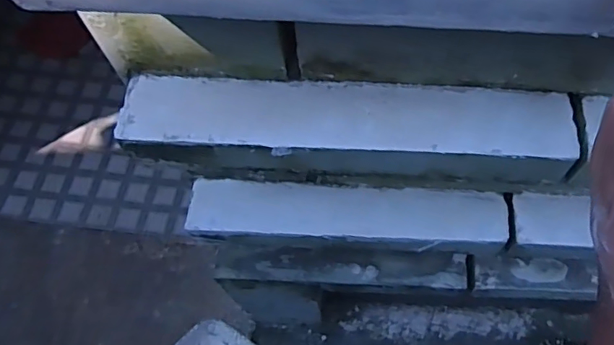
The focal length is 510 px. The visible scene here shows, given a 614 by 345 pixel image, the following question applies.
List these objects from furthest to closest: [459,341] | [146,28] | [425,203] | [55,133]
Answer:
1. [55,133]
2. [459,341]
3. [425,203]
4. [146,28]

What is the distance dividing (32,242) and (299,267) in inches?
42.32

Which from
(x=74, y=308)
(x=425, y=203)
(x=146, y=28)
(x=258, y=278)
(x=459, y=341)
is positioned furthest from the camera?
(x=74, y=308)

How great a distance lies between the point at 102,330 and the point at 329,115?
4.331 ft

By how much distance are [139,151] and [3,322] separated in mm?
1294

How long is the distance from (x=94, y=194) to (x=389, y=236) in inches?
51.97

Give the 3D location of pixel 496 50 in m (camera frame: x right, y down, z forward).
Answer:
(0.213, -0.136, 0.558)

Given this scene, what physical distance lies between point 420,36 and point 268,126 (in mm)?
200

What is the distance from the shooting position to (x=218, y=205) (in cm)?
88.6

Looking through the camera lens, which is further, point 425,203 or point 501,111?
point 425,203

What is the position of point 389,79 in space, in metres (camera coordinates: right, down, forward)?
(0.102, -0.110, 0.613)

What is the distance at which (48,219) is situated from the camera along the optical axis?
5.876 feet

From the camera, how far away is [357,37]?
555mm

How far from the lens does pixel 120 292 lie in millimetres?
1677

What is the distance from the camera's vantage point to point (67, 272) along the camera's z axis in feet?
5.622

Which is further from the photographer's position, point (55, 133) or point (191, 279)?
point (55, 133)

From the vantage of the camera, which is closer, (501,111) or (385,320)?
(501,111)

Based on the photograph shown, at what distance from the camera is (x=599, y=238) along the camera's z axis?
316 millimetres

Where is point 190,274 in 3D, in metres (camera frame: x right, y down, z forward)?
(-0.364, 0.331, 1.682)

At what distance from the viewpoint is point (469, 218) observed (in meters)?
0.824

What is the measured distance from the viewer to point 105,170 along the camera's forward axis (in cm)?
188.5

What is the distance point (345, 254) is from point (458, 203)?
334 mm

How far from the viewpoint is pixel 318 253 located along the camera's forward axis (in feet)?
3.647
